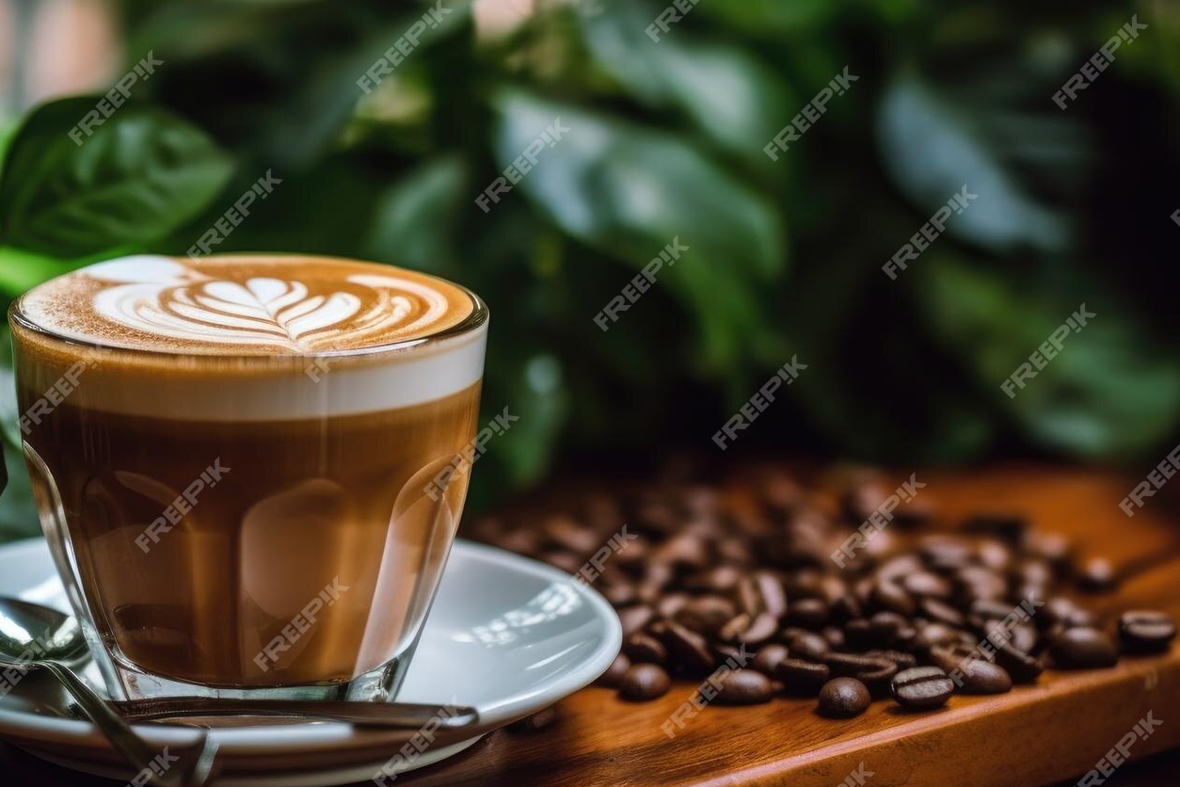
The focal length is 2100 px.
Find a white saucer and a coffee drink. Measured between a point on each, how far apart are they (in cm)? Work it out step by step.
White saucer: pixel (457, 657), depth ≈ 40.9 cm
Coffee drink: pixel (248, 463), depth ≈ 36.5 cm
Gap across the image ≈ 5.6 cm
Depth gap = 40.9 − 36.5 = 4.4 cm
Straight-line distance = √(gap across the image² + depth gap²) = √(5.6² + 4.4²) = 7.1 cm
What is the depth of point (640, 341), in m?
0.570
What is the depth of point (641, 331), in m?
0.570
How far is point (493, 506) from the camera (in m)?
0.537
